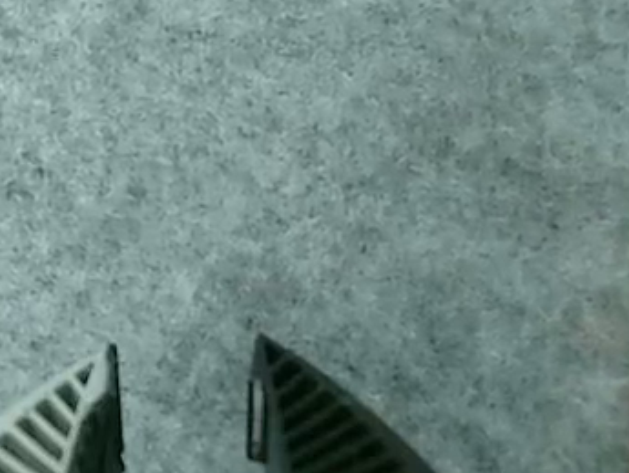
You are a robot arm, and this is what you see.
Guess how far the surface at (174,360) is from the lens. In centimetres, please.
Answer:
Looking through the camera, the surface at (174,360) is about 18 cm away.
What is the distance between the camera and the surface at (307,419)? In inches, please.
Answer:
The surface at (307,419) has a depth from the camera of 5 in.
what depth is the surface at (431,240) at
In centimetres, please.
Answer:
From the lens, the surface at (431,240) is about 20 cm away.
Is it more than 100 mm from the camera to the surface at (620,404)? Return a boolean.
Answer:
True
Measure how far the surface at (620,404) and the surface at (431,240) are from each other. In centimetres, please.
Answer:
Taking depth into account, the surface at (620,404) and the surface at (431,240) are 6 cm apart.
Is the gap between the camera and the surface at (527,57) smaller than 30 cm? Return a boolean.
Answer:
True
